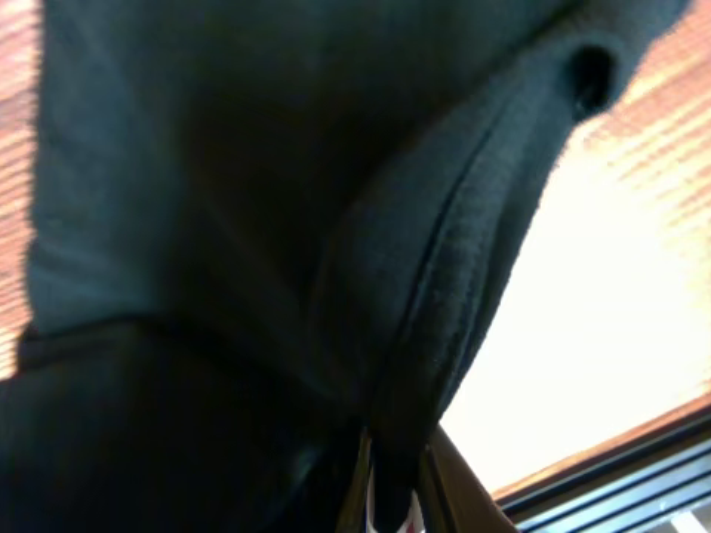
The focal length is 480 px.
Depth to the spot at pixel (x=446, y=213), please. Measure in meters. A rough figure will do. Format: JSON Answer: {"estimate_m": 0.17}
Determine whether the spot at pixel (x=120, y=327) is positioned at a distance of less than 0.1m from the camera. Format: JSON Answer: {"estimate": false}
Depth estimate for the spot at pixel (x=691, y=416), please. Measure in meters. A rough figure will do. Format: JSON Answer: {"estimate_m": 0.27}
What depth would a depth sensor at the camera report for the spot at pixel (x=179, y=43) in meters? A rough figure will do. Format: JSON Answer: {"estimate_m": 0.16}
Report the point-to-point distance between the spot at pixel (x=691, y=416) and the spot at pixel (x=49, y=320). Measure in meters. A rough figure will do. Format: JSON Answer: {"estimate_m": 0.33}
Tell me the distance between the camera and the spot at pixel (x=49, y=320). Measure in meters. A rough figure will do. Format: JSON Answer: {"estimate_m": 0.20}
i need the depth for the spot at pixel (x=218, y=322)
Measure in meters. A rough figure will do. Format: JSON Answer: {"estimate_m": 0.20}
